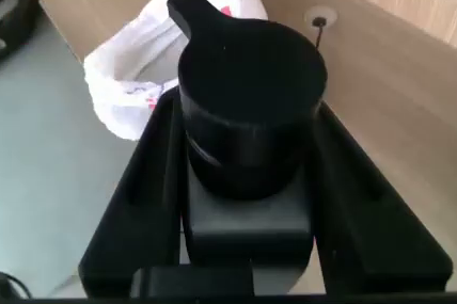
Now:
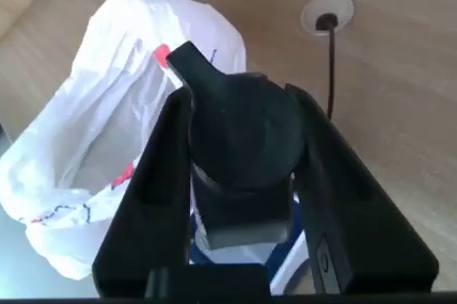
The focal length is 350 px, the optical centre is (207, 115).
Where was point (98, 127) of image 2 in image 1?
[152, 56]
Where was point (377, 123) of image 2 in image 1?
[335, 82]
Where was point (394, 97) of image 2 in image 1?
[348, 70]
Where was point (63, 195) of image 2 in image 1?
[141, 83]
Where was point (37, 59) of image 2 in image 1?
[102, 1]
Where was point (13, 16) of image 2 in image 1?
out of view
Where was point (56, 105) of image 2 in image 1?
[123, 34]
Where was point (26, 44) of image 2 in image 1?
out of view
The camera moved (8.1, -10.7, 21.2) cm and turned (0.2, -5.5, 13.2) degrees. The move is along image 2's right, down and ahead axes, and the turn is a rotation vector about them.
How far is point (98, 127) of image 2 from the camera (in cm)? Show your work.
In image 1: (152, 56)
Lens distortion: small
Corrected for the turn = (152, 56) rotated by (-0.2, 5.5, -13.2) degrees = (174, 68)
Shift in x = 174 − 98 = 76 px
Pixels from centre = 174 − 207 = -33 px
Depth = (focal length × move right − pixels from centre × move ahead) / shift = (350 × 8.1 − (-33) × 21.2) / 76 = (2835 − (-699.6)) / 76 = 3534.6 / 76 = 46.5 cm
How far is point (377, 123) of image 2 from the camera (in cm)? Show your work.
In image 1: (335, 82)
Lens distortion: small
Corrected for the turn = (335, 82) rotated by (-0.2, 5.5, -13.2) degrees = (363, 49)
Shift in y = 49 − 123 = -74 px
Pixels from centre = 49 − 115 = -66 px
Depth = (focal length × move down − pixels from centre × move ahead) / shift = (350 × (-10.7) − (-66) × 21.2) / (-74) = (-3745 − (-1399.2)) / (-74) = -2345.8 / (-74) = 31.7 cm
